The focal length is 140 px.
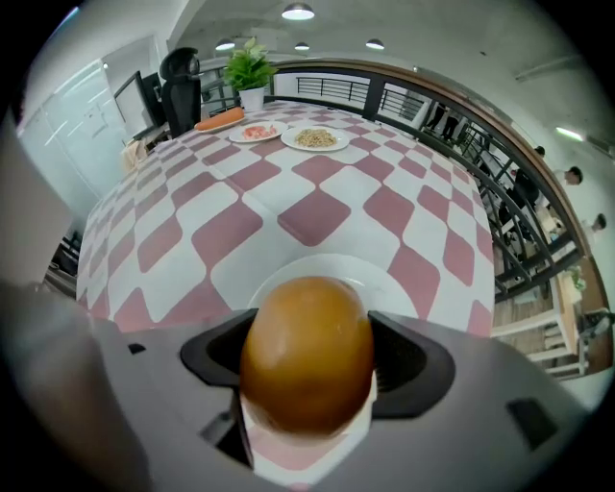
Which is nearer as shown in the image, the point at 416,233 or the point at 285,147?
the point at 416,233

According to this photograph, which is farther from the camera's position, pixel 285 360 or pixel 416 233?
pixel 416 233

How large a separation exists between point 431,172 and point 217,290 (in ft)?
1.512

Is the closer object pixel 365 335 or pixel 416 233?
pixel 365 335

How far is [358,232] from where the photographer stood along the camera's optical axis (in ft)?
0.541

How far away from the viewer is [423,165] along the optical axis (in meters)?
0.279

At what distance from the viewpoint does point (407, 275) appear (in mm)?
138

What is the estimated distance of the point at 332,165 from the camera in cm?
23.6

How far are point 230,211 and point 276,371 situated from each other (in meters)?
0.182

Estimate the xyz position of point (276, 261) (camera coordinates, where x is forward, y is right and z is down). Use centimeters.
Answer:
(14.2, -3.6, 2.0)

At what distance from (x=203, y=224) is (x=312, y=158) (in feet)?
0.706

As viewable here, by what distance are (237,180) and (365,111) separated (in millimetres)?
678

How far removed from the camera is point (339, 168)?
23.3 cm

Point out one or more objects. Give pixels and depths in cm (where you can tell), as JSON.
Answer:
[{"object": "small round white plate", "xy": [389, 282], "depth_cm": 12.4}, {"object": "round shiny golden-brown bun", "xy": [306, 328]}]

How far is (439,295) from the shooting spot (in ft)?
0.411

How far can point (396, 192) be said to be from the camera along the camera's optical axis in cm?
20.9

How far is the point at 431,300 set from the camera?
123 mm

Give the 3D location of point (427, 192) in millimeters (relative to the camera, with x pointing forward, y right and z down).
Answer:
(220, 216, -93)
